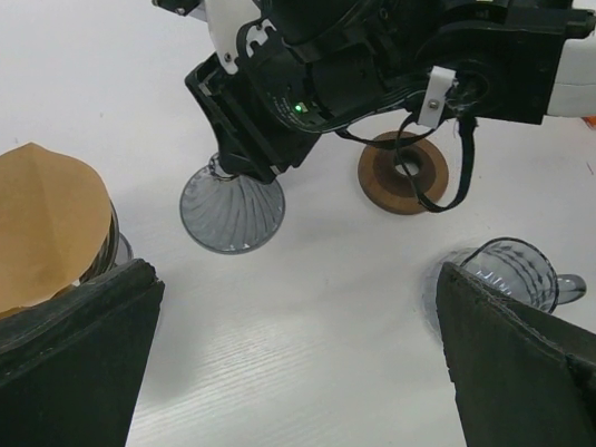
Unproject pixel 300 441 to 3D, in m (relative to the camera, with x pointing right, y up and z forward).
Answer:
(0.002, -0.191, 0.425)

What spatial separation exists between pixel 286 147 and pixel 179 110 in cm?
24.6

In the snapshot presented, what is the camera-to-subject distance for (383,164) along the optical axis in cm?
52.3

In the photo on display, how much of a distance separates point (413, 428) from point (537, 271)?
0.583 ft

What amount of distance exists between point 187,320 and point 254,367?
0.077 metres

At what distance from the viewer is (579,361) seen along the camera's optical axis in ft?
0.237

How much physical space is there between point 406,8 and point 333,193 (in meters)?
0.287

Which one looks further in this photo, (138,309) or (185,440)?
(185,440)

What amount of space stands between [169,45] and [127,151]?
154 millimetres

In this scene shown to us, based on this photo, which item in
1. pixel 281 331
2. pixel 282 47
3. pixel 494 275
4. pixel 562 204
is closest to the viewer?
pixel 282 47

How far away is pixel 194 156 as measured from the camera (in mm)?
529

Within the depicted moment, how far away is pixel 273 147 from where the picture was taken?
346mm

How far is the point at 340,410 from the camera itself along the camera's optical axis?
0.438m

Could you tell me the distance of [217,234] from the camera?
48.6 centimetres

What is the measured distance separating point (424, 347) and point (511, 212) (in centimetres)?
18.5

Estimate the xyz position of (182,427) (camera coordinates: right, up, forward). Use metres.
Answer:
(-0.101, -0.177, 0.425)

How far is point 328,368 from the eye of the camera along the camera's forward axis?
1.483 feet

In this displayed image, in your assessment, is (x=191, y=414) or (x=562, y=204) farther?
(x=562, y=204)

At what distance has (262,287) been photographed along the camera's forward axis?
1.568 ft

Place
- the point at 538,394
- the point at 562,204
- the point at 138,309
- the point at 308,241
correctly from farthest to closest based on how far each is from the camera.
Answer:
1. the point at 562,204
2. the point at 308,241
3. the point at 138,309
4. the point at 538,394

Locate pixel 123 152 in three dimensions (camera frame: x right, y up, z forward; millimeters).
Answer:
(-189, 77, 526)

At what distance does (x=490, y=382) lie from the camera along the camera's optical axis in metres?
0.101
